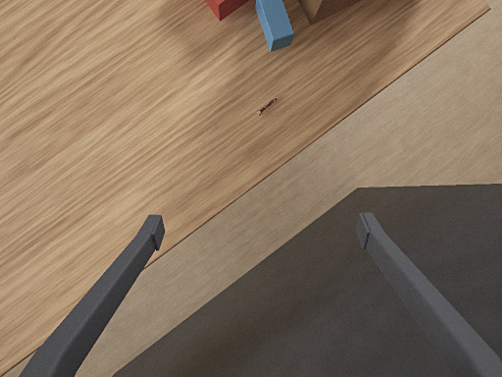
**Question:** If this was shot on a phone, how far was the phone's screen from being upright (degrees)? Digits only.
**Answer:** 87

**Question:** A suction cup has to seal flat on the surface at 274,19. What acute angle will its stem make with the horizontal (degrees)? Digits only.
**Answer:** 90

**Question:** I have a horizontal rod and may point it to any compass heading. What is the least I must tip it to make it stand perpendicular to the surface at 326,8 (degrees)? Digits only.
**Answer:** 0

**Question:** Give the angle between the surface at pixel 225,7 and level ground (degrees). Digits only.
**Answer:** 89

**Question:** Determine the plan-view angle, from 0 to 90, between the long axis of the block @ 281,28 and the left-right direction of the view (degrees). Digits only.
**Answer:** 71

